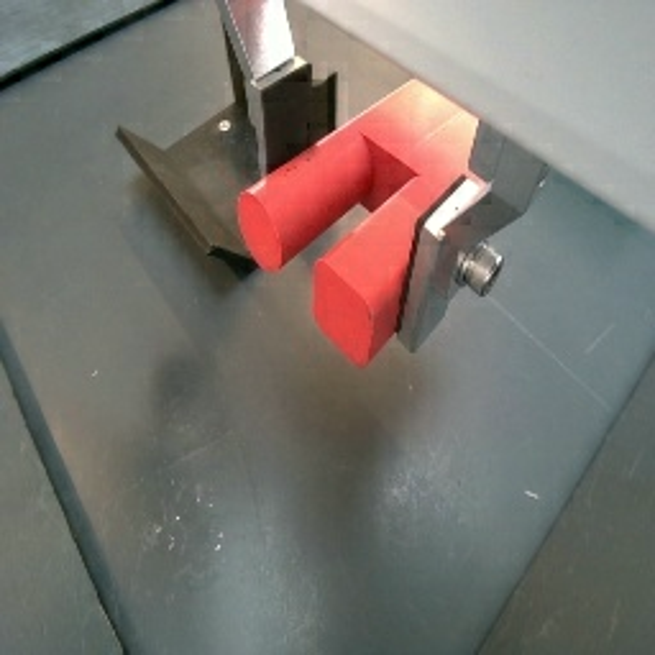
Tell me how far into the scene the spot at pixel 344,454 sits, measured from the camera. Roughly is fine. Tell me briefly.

Depth: 220 millimeters.

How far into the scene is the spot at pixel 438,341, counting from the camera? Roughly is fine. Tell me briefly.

I'd say 249 millimeters.

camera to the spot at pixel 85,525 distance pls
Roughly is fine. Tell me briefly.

I'd estimate 206 millimeters.

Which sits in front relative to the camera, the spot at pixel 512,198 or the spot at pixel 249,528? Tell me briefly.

The spot at pixel 512,198, by the look of it.

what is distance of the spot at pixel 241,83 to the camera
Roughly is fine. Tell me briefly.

Estimated at 321 millimeters.

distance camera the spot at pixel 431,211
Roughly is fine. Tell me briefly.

Roughly 113 millimeters from the viewpoint.

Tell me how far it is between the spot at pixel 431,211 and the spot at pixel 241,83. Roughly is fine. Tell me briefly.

I get 260 millimeters.

